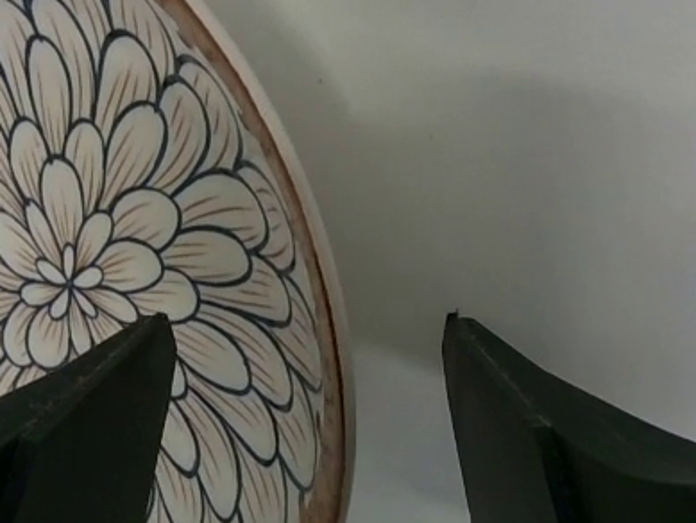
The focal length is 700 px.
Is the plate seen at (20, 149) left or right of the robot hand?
left

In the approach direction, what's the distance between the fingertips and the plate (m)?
0.057 meters

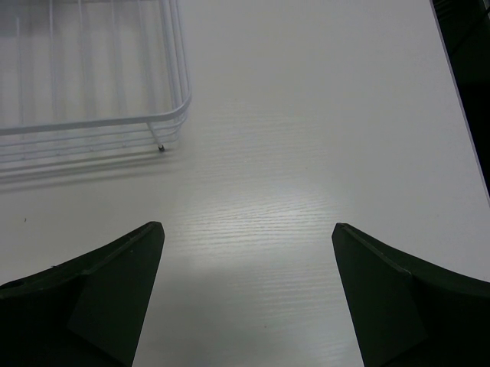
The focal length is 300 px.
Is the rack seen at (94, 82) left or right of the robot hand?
left

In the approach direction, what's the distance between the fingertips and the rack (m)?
0.217 meters

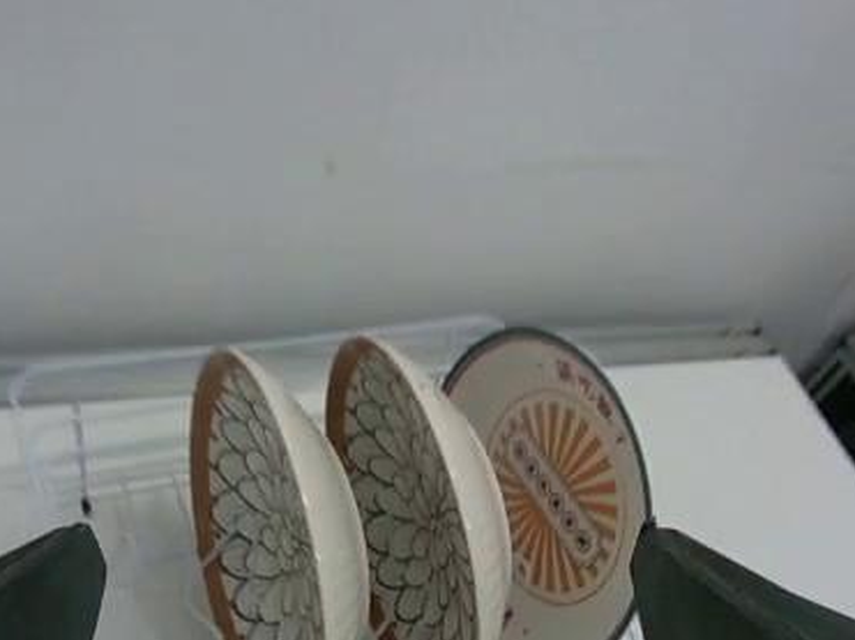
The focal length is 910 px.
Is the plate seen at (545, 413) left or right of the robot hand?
right

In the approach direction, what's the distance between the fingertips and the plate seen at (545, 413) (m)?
0.256 meters

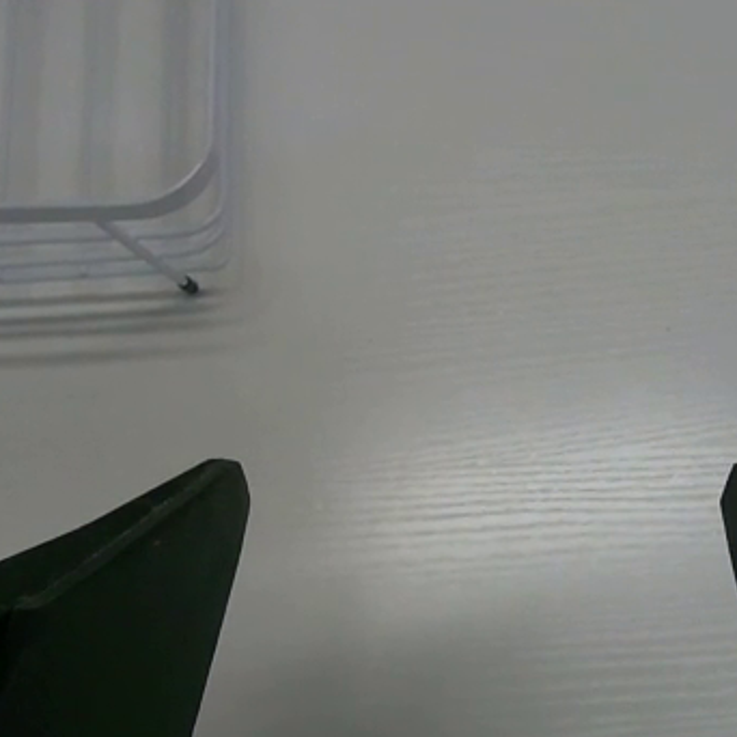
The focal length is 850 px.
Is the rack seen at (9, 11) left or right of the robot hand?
left

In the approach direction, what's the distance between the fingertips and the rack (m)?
0.266 meters

